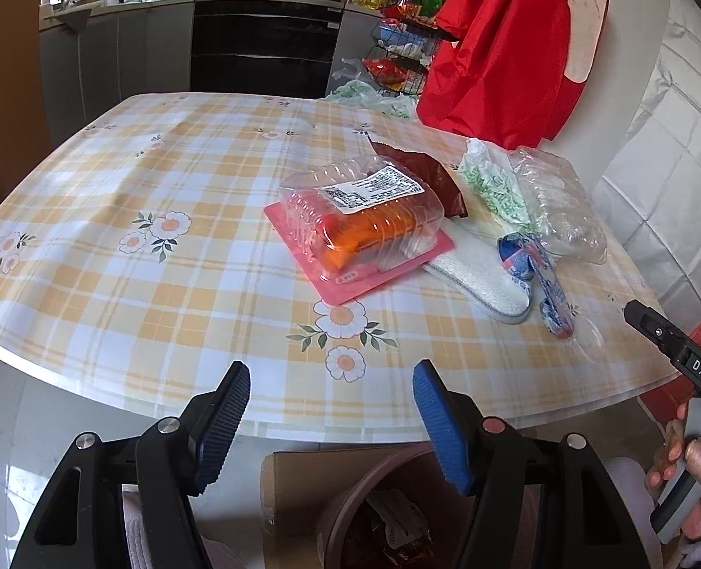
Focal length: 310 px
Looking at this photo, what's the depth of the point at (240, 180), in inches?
~11.9 inches
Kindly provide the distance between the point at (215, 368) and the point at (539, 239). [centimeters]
~33.6 centimeters
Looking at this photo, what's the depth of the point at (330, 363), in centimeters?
~19.7 centimeters
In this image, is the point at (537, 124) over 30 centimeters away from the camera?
yes
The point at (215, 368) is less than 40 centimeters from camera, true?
yes
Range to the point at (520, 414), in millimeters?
~203 millimeters
